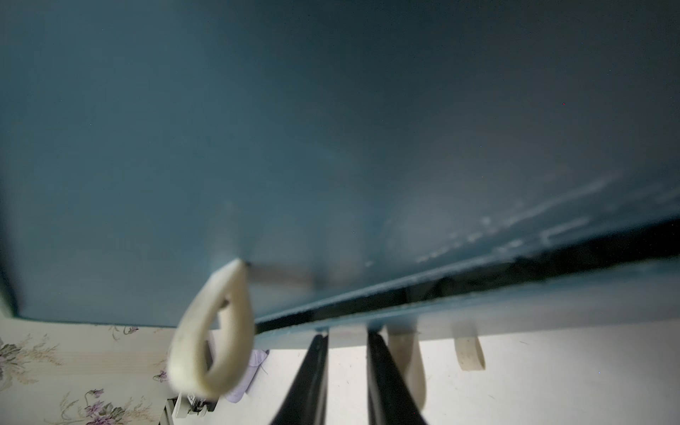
[request] Pick the farther one: point 302,394 or point 527,338.
[reply] Point 527,338
[request] I want to know how far point 276,367 is from the camera. A rough figure will do.
[reply] 12 inches
[request] What's the camera's distance to point 211,405? A rough figure will do.
[reply] 15 inches
[request] Please report the distance between the lens and point 303,390. A rough figure will do.
[reply] 3 inches
[request] If I'm looking through this camera, how far away is point 530,349? A rough figure will do.
[reply] 6 inches
